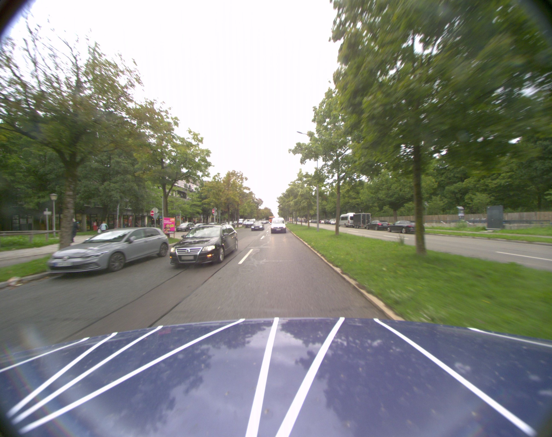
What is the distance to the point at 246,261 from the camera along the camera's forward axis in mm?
8122

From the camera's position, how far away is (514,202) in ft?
105

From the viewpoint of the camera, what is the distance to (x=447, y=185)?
136 ft

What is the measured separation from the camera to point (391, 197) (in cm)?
3366

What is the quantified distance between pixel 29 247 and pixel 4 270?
19.8ft

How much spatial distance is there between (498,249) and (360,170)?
29.3 feet

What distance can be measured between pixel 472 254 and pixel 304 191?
16.1 m

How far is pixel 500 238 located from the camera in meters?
13.7

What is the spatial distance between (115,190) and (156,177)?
13283 mm

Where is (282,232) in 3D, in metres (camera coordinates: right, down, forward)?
(0.68, 1.39, 23.44)

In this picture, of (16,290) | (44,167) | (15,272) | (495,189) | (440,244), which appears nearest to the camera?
(16,290)

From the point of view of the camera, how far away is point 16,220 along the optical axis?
33.3 meters

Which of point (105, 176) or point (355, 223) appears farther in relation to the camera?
point (355, 223)

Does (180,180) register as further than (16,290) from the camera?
Yes

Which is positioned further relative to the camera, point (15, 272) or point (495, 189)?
point (495, 189)

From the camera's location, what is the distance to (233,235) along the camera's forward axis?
32.2 ft

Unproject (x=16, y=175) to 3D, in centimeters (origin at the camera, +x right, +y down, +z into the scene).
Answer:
(-2822, -487, 2102)

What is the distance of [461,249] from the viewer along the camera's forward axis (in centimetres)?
964

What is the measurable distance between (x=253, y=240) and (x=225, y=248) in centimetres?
861

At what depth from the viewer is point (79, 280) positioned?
6.23 m

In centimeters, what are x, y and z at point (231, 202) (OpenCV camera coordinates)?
(-740, -296, 3160)

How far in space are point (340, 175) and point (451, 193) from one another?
1712 inches

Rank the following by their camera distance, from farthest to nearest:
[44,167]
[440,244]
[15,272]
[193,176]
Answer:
[44,167] → [193,176] → [440,244] → [15,272]
